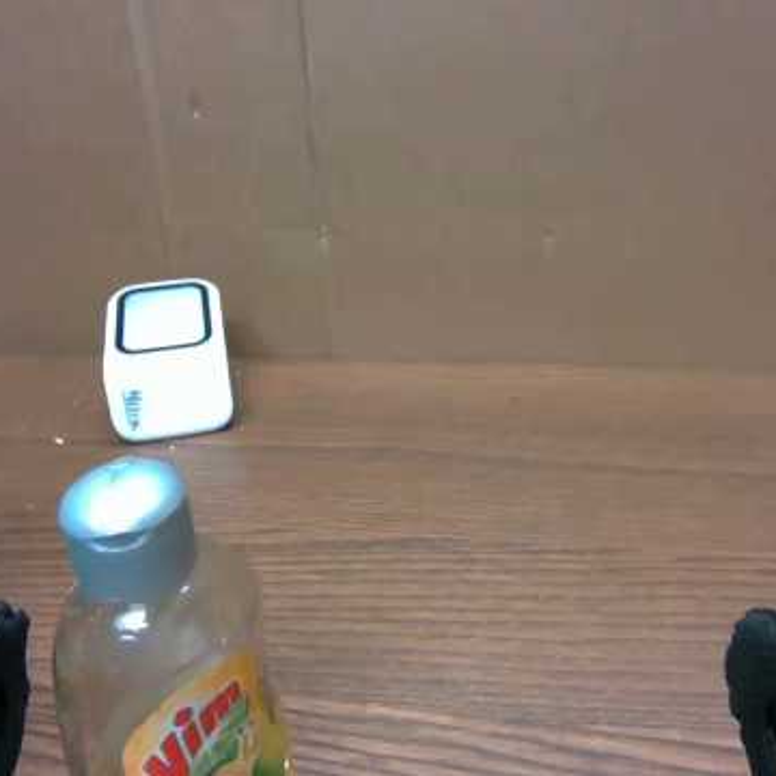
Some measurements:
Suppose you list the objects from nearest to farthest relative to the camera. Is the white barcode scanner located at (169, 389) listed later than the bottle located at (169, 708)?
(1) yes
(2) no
(1)
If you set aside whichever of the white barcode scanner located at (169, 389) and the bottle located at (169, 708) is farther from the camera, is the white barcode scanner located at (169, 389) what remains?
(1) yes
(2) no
(2)
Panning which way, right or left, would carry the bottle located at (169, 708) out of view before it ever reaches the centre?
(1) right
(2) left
(1)
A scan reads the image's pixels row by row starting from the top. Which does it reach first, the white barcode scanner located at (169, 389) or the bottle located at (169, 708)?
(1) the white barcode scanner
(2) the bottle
(1)
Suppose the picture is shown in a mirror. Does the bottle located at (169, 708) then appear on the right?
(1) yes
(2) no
(1)
